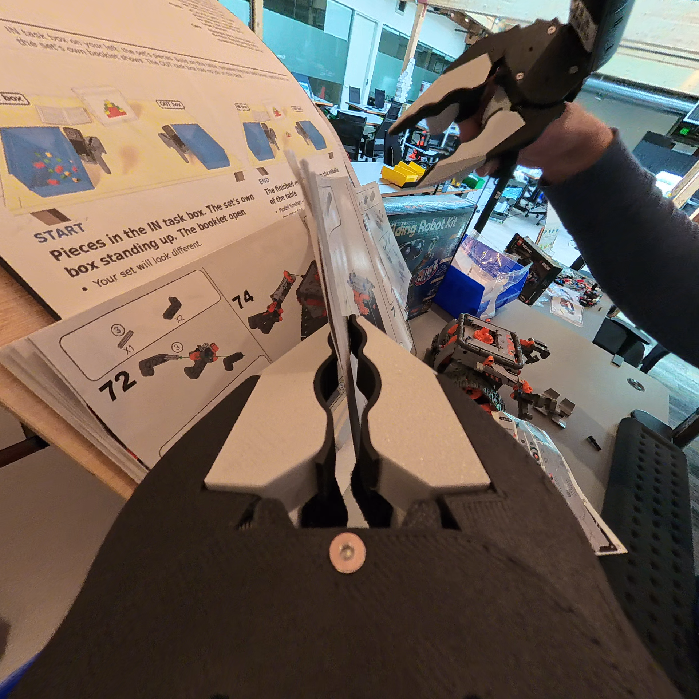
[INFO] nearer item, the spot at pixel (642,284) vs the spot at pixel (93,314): the spot at pixel (93,314)
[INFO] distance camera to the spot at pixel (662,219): 13.3 inches
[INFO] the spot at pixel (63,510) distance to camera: 10.8 inches
